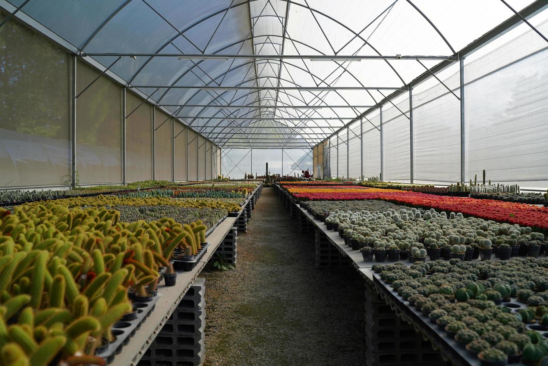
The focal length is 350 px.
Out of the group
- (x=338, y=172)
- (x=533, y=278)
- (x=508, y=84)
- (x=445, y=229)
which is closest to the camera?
(x=533, y=278)

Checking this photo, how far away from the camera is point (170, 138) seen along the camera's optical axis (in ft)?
72.2

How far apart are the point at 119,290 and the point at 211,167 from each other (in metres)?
35.2

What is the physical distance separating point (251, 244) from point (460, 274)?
5.23 m

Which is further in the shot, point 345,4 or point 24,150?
point 345,4

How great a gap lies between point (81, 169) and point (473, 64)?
1226 cm

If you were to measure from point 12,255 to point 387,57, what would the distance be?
34.0 feet

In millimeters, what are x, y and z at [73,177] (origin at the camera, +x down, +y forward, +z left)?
(-174, 10656, 6023)

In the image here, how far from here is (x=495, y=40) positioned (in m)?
9.17

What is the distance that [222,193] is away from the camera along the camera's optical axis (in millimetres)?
8516

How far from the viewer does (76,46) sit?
1044 cm

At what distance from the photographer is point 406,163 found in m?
15.0

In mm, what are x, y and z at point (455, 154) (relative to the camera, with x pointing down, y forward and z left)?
(-901, 11055, -5667)

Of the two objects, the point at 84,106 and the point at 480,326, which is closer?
the point at 480,326

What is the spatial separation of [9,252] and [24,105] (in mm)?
8876

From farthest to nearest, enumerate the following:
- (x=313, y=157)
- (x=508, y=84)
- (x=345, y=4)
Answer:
(x=313, y=157), (x=345, y=4), (x=508, y=84)

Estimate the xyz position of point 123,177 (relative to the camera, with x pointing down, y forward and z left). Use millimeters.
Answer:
(-203, 14281, 6074)

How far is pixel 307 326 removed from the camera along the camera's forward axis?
342cm

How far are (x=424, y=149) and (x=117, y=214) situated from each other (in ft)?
40.4

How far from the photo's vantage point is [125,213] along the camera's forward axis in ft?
15.3

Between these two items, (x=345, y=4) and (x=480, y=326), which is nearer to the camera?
(x=480, y=326)

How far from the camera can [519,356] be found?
1.28 metres

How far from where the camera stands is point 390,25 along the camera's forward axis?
10.9 meters
